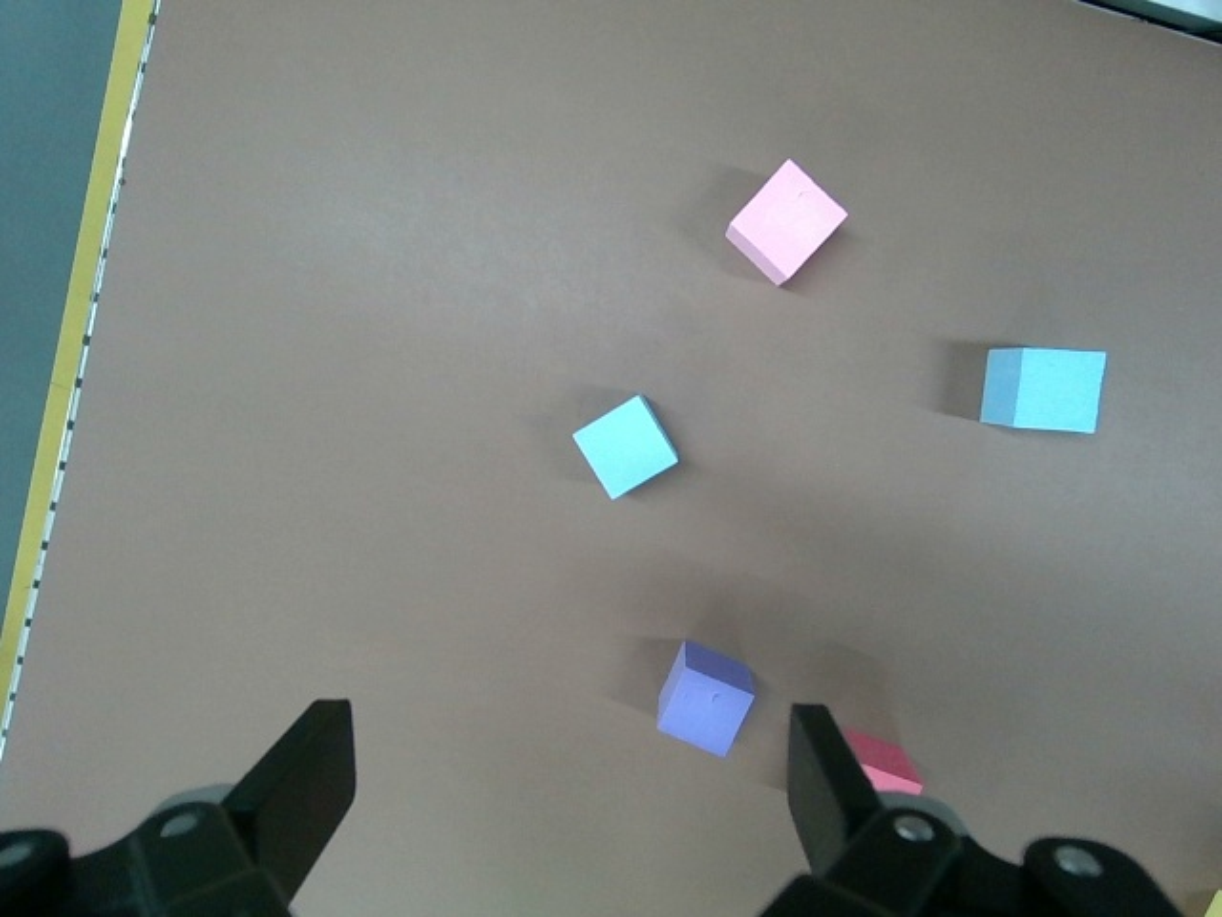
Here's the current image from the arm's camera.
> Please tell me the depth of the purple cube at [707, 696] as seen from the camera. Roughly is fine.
about 0.60 m
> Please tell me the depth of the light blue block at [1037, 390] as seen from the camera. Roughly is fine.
about 0.54 m
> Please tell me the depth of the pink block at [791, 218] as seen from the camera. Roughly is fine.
about 0.54 m
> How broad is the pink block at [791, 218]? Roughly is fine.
about 0.07 m
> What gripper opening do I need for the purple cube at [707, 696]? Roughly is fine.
about 0.07 m
